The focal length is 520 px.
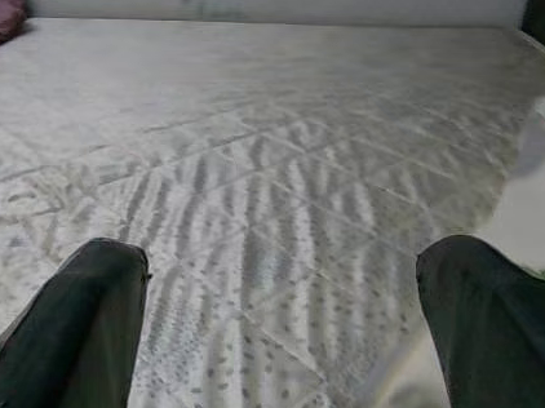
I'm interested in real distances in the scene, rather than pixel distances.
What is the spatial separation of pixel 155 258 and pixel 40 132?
0.368m

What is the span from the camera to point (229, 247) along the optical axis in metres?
0.550

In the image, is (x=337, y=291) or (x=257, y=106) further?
(x=257, y=106)

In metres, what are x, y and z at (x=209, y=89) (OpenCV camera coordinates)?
(-0.111, -0.199, 0.929)

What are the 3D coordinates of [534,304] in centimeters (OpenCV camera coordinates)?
(3.6, 1.4, 7.3)

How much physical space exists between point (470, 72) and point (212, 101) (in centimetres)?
51.3

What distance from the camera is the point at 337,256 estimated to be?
1.792ft

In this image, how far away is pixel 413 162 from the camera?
730mm

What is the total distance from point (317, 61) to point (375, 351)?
75.8 cm

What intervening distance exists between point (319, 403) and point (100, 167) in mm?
444

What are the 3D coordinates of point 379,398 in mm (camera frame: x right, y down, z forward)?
(64, 118, 318)

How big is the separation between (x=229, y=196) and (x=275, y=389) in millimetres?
285

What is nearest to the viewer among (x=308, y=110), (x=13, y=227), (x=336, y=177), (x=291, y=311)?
(x=291, y=311)

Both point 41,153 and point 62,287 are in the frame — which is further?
point 41,153

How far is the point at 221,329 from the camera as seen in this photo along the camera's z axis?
1.477 ft

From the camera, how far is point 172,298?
0.479 meters

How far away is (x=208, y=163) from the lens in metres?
0.704

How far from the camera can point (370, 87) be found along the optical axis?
3.161 feet

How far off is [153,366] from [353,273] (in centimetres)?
21.7

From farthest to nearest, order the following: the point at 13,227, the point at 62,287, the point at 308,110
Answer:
the point at 308,110 > the point at 13,227 > the point at 62,287

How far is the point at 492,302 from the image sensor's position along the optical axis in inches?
3.05

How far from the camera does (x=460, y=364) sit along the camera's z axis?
8.9 cm
